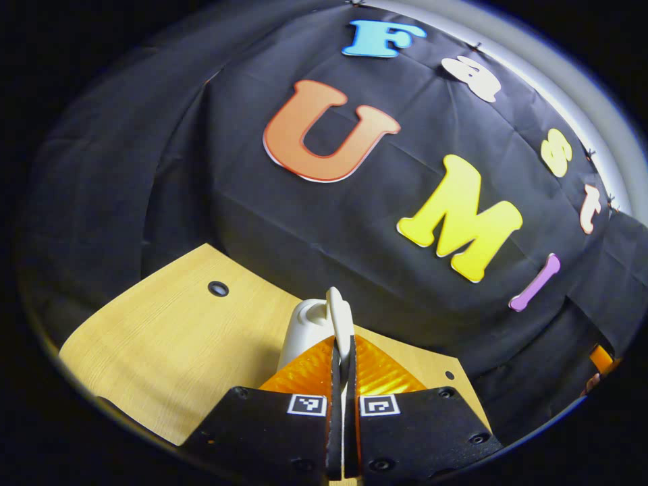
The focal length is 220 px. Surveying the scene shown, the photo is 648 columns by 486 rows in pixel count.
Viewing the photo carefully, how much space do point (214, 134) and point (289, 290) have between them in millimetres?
540

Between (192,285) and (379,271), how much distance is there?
0.47 metres

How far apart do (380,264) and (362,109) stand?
18.13 inches

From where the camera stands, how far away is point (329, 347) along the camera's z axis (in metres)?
0.12

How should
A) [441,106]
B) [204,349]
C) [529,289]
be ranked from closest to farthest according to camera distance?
1. [204,349]
2. [441,106]
3. [529,289]

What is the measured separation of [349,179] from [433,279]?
382 millimetres

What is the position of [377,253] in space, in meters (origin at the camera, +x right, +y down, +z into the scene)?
(0.136, 0.030, 0.533)

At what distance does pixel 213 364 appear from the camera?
0.27 metres

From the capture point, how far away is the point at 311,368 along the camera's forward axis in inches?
3.62

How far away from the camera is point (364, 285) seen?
0.56 m

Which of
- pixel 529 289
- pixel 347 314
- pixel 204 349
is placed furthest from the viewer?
pixel 529 289

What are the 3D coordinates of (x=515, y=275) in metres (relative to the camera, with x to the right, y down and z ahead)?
(0.638, 0.123, 0.501)

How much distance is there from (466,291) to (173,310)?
75.7 centimetres

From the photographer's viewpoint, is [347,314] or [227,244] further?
[227,244]

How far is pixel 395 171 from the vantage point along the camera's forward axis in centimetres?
47.3

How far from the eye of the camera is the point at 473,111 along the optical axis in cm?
38.8

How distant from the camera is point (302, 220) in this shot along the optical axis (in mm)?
527

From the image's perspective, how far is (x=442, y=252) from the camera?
0.51 m

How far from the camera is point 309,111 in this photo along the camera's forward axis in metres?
0.45

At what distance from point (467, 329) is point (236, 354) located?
2.374 ft

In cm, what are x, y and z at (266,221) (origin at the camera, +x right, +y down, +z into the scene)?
(-14.7, -6.3, 53.4)

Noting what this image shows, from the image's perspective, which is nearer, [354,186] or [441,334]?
[354,186]

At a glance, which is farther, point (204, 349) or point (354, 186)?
point (354, 186)
